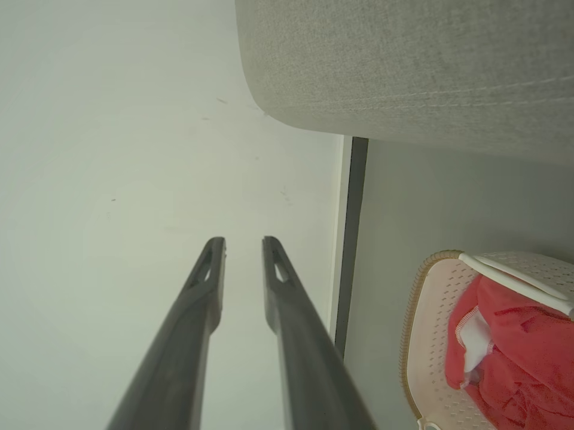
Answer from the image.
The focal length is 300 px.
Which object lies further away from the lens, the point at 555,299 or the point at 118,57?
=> point at 118,57
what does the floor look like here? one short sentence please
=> it's a plain, smooth grey floor.
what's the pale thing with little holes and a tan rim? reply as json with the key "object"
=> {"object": "basket"}
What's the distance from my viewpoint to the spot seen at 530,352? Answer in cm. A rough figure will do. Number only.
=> 32
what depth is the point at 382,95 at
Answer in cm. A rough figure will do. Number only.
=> 19
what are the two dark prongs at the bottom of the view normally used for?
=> gripping and picking things up
